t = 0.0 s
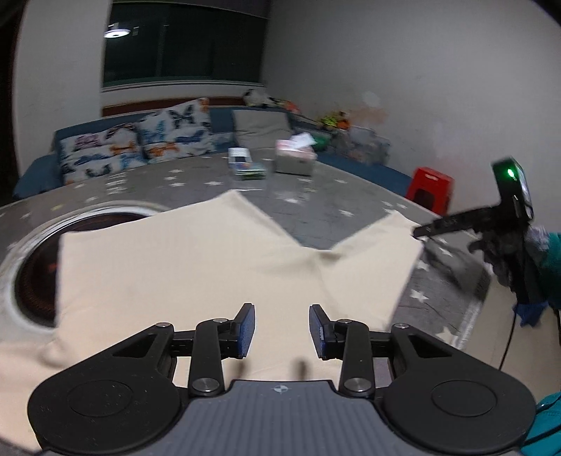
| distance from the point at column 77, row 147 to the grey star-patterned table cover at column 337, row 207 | 182.2 centimetres |
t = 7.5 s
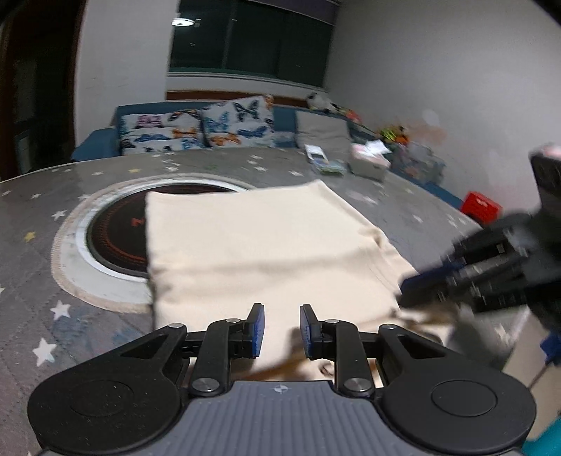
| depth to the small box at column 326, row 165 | 53.6 centimetres |
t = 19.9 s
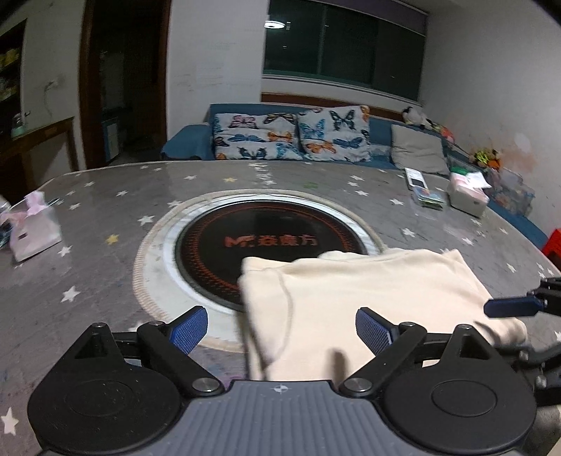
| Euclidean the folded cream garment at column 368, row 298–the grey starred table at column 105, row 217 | 37.4 centimetres |
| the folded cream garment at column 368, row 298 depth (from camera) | 22.1 centimetres |
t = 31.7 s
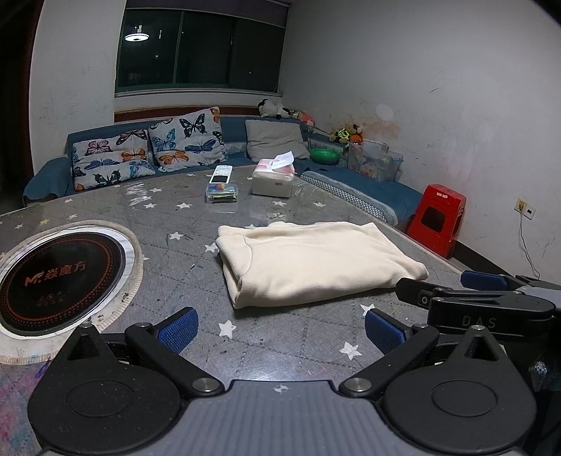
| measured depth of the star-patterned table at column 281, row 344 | 23.8 centimetres |
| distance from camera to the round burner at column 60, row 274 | 26.7 centimetres |
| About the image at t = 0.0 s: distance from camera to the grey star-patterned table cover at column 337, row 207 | 43.6 centimetres |
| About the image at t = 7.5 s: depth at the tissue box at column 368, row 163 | 55.9 centimetres |
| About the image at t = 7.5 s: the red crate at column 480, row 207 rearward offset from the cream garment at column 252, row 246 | 115.3 centimetres |
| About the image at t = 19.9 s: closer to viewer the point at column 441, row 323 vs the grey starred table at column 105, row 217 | The point at column 441, row 323 |
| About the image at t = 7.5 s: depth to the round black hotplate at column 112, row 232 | 26.0 centimetres |
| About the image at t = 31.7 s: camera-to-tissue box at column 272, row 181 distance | 54.4 centimetres |
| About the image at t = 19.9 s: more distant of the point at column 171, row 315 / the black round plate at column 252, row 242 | The black round plate at column 252, row 242 |
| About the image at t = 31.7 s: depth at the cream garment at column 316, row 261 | 31.8 centimetres |
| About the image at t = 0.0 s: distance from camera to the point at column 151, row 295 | 21.6 centimetres |
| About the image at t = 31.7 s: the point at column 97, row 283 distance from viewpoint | 27.1 centimetres |
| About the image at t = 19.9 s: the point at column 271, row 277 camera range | 22.8 centimetres |
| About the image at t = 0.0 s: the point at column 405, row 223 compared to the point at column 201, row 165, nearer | The point at column 405, row 223 |
